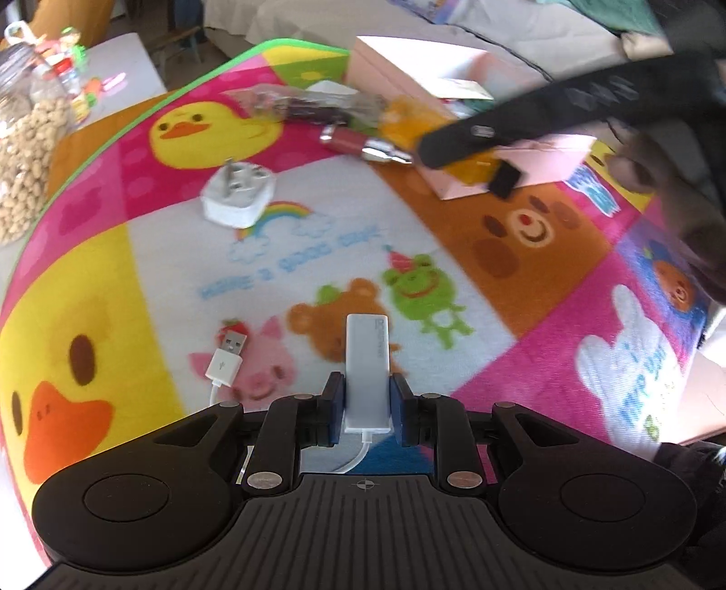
[request] In the actual world, point x=425, y=459 is how far from point x=170, y=256? [cm]
[reply] 19 cm
[request] In the actual world, point x=241, y=341 is how far from point x=157, y=395? [cm]
[reply] 6 cm
[request] In the actual world, point x=227, y=42 is how far from point x=543, y=384? [cm]
[reply] 174 cm
[request] Guess how far point x=241, y=341 is from the lens. [cm]
[reply] 17 cm
[request] Looking at this photo, what's the depth of point x=543, y=384? [cm]
[reply] 19 cm
[request] which is nearer, point x=264, y=202 or point x=227, y=42
[reply] point x=264, y=202
